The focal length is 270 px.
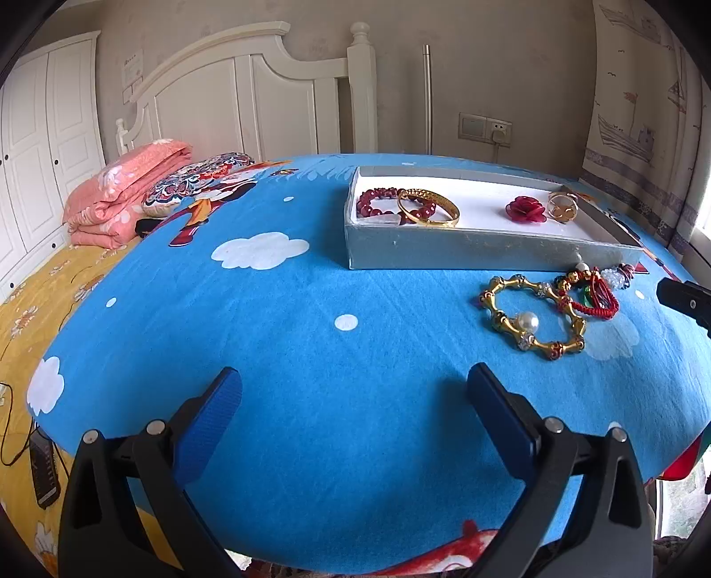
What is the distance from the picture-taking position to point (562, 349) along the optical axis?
11.2 centimetres

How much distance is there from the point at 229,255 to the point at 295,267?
6.9cm

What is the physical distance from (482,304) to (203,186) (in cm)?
68.0

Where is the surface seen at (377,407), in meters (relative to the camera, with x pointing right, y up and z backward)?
(0.010, -0.048, -0.109)

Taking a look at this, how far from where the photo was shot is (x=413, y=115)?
2.377 feet

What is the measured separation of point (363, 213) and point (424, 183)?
104 mm

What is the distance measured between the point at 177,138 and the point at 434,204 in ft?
4.24

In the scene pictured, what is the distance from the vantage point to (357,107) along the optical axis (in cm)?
70.0

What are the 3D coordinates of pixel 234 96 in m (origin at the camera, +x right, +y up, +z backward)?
(-0.452, 0.740, -0.767)

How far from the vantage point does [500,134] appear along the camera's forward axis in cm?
67.1

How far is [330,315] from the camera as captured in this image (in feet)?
0.50

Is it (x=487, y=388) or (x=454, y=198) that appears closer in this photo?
(x=487, y=388)

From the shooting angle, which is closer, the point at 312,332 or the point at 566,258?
the point at 312,332

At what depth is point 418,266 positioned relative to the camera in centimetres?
18.1

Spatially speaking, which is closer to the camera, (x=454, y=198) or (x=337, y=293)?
(x=337, y=293)

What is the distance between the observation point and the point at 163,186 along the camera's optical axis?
574 millimetres

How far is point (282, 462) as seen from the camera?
0.297 ft

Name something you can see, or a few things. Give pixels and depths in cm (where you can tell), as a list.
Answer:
- pearl (532, 318): 12.7 cm
- patterned pillow (194, 182): 57.4 cm
- gold bangle (428, 207)
- grey tray (444, 257): 17.5 cm
